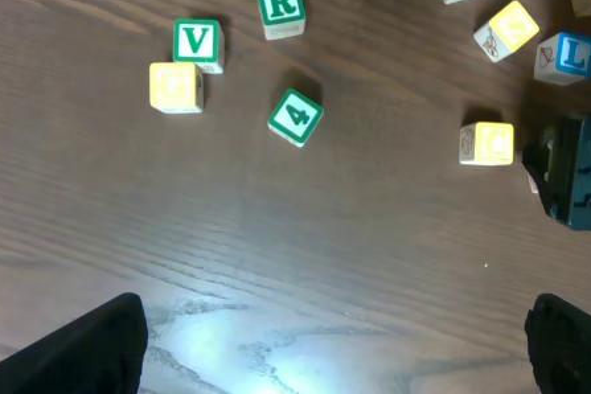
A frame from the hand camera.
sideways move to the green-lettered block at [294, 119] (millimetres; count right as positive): -27
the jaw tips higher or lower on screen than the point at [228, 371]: higher
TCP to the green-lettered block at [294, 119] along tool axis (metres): 0.213
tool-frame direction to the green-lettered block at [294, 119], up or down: down
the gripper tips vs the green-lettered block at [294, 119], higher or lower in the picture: lower
